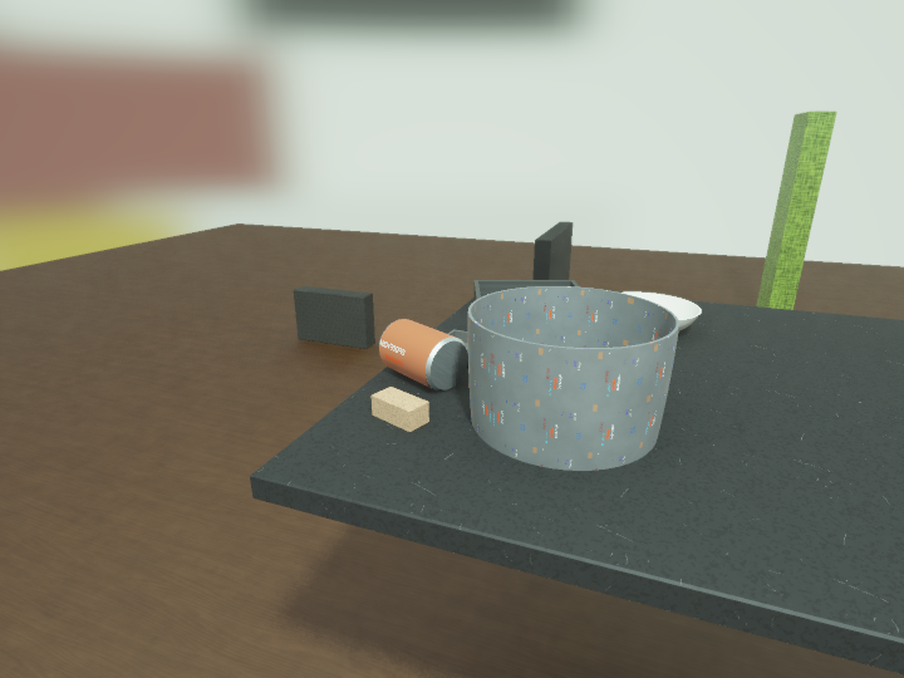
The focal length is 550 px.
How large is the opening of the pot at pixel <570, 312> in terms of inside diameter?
22.0 cm
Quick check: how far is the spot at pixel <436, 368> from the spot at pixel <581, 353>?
23.9 cm
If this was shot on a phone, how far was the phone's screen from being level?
70°
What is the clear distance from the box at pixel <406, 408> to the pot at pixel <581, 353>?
4.8 cm
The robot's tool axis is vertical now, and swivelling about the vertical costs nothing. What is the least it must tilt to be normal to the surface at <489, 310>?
89°
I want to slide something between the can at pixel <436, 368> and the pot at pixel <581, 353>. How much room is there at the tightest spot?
3.6 cm
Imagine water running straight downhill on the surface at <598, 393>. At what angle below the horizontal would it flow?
88°
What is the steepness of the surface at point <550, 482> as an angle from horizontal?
0°
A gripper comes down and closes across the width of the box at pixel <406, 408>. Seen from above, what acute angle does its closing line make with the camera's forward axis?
41°
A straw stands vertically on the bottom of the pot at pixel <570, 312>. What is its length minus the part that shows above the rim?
12.6 cm
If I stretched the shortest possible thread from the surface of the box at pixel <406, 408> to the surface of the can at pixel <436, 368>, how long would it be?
4.4 cm
